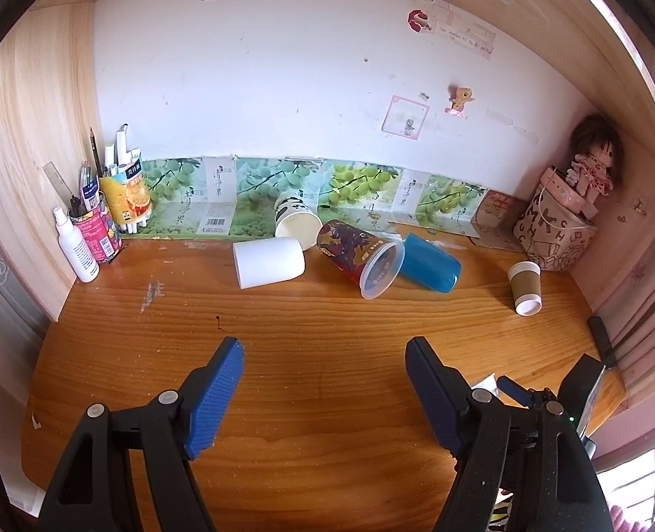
**Question:** Is the orange juice carton located at (x=127, y=195) more distant from the camera than 180 millimetres? Return JSON.
**Answer:** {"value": true}

**Question:** The spot at (x=294, y=379) nearer to the lens than the spot at (x=361, y=113)? Return JSON.
**Answer:** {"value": true}

**Question:** Does the camera see the spot at (x=193, y=56) from a shorter distance than the spot at (x=246, y=473)? Return JSON.
**Answer:** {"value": false}

**Question:** If you stretched a string from the orange juice carton located at (x=127, y=195) straight to the spot at (x=193, y=56), how long would it be? I need it in millimetres. Return JSON.
**Answer:** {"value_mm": 248}

**Question:** Please compare the spot at (x=240, y=189) and the spot at (x=240, y=59) and say which is nearer to the camera. Return JSON.
**Answer:** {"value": "spot at (x=240, y=59)"}

